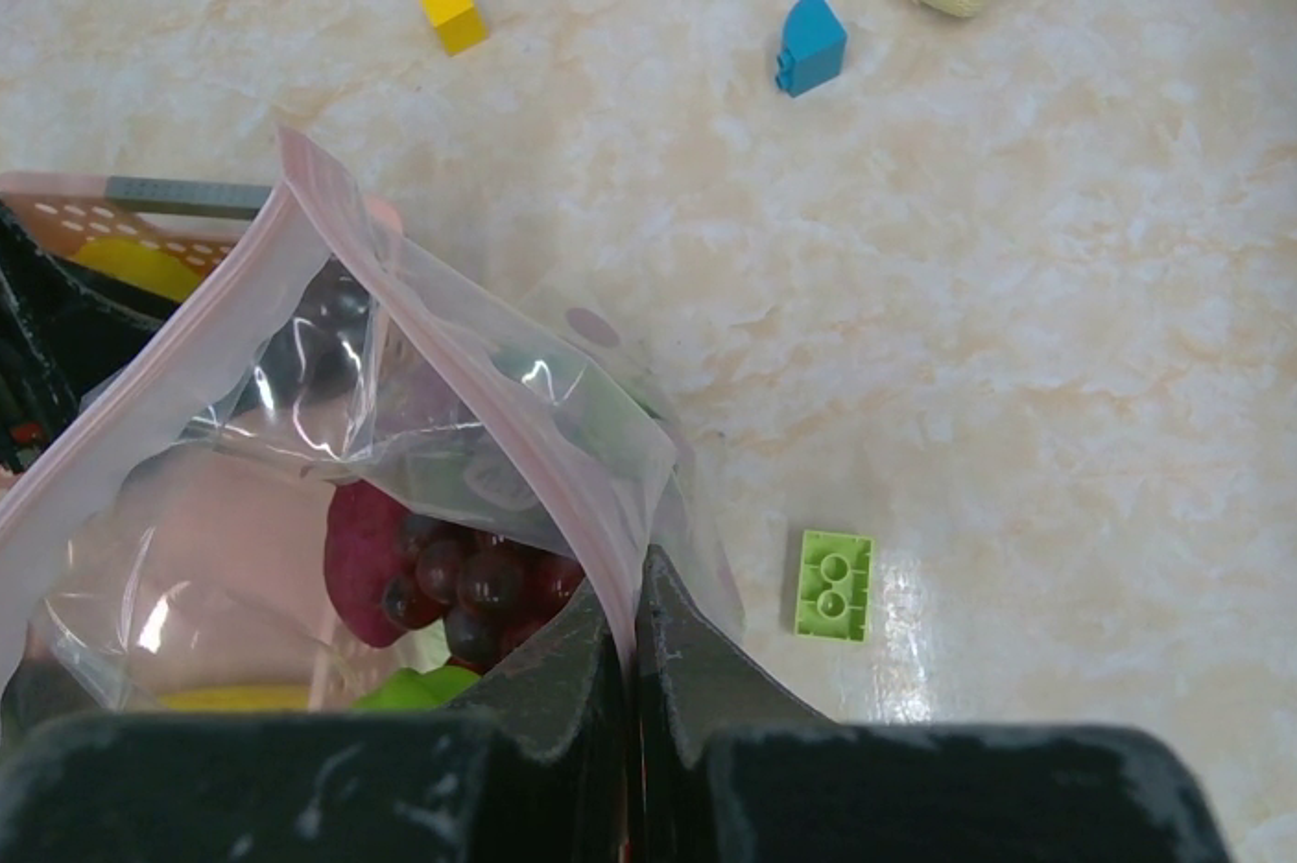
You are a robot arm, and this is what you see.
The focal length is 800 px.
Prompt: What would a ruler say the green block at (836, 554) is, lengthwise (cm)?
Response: Roughly 4.6 cm.

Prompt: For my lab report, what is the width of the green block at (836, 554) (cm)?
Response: Roughly 3.0 cm.

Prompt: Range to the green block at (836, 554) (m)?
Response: Roughly 0.359 m.

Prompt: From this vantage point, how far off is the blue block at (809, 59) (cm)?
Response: Roughly 39.6 cm.

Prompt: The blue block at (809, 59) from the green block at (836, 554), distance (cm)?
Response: Roughly 24.4 cm.

